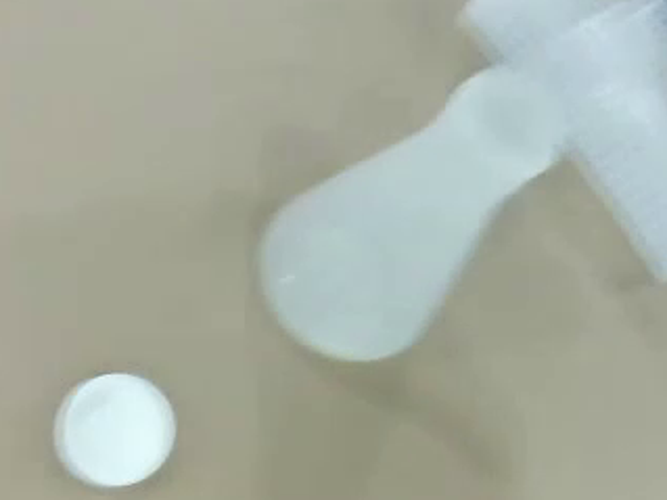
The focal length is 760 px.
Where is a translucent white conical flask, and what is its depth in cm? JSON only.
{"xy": [381, 245], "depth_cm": 38.7}
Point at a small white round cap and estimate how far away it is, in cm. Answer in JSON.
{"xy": [116, 429], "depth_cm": 35.6}
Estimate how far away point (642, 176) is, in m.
0.50
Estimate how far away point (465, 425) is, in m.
0.43
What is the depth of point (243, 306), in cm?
40.5
